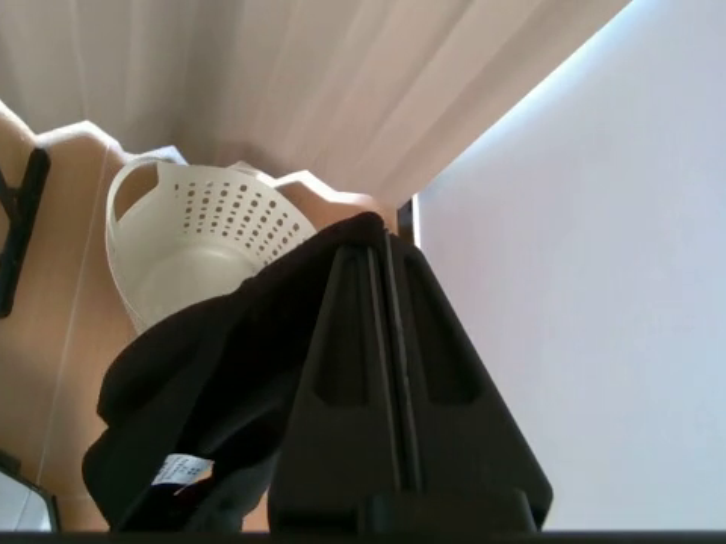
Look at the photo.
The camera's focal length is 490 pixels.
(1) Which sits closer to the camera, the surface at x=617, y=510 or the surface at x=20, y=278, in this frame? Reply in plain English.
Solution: the surface at x=617, y=510
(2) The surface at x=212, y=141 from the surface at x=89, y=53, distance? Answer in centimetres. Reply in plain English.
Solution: Around 30.6 cm, point to point.
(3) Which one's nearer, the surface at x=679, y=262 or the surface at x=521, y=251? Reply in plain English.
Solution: Closer: the surface at x=679, y=262
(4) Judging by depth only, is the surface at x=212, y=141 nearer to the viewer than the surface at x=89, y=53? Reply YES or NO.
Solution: NO
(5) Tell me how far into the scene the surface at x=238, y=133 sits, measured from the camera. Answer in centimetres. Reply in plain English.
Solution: The surface at x=238, y=133 sits about 115.7 cm away.
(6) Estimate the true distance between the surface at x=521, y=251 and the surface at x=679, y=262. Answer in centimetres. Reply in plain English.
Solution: Roughly 32.2 cm.
